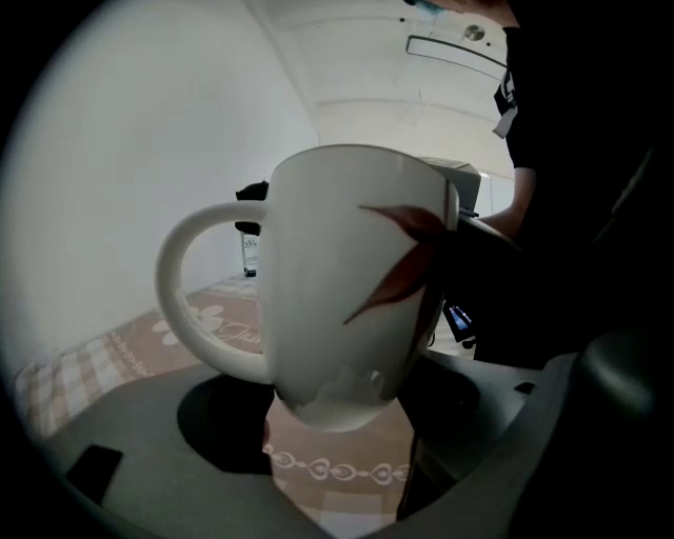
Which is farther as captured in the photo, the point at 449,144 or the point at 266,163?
the point at 449,144

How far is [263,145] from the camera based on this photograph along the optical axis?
0.78 metres

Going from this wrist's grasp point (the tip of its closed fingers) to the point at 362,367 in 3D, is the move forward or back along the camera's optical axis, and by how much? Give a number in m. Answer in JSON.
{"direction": "back", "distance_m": 0.049}

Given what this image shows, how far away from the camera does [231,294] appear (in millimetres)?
445

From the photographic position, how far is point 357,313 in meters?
0.06

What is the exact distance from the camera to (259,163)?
0.77m

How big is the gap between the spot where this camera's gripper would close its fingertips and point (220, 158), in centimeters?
82.0

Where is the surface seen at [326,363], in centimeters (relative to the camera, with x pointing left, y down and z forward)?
(0.4, 4.0, 6.1)

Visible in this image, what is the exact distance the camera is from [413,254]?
0.183ft

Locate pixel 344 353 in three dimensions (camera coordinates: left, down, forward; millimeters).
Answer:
(-3, 34, 59)

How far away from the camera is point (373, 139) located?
2.06 m

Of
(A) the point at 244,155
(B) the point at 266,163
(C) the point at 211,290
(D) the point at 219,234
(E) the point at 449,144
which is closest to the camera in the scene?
(C) the point at 211,290

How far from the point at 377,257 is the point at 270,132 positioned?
4.153ft

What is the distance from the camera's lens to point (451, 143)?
6.314 feet

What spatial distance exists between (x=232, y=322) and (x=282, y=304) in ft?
1.06

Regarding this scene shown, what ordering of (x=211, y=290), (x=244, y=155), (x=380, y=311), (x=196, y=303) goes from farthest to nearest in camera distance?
(x=244, y=155)
(x=211, y=290)
(x=196, y=303)
(x=380, y=311)

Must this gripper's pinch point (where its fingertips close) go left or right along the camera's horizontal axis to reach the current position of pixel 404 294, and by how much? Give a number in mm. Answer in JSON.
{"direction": "right", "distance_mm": 18}

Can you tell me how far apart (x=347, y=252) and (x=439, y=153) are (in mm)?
3223

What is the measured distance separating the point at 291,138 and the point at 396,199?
160.5cm

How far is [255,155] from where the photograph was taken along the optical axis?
2.365ft

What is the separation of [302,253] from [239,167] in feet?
2.88

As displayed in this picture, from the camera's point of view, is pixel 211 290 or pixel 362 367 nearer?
pixel 362 367

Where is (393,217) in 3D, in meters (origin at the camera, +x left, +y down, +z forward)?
(-0.019, -0.018, 0.052)

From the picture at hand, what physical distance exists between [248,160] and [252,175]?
82mm

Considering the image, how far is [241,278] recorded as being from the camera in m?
0.61

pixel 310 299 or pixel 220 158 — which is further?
pixel 220 158

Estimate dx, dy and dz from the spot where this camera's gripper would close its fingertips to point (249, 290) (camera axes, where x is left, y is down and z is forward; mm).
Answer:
(301, 16, 377)
